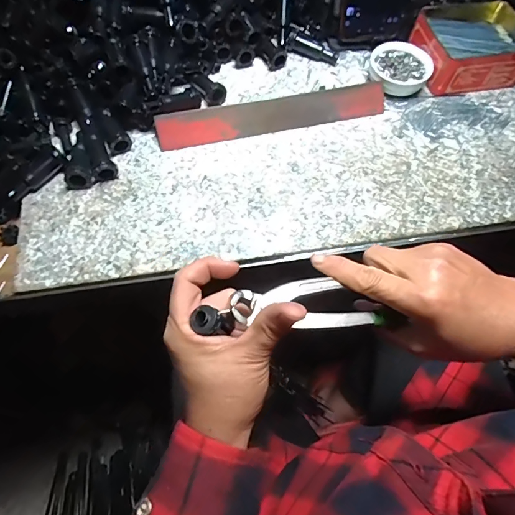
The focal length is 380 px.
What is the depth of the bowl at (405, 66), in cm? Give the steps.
Edges: (368, 69), (433, 69)
Physical size ~ 7.9 cm
Size in the image = 433 - 368 = 65 px
Depth = focal length * physical size / size in the image = 380 * 7.9 / 65 = 46.2 cm
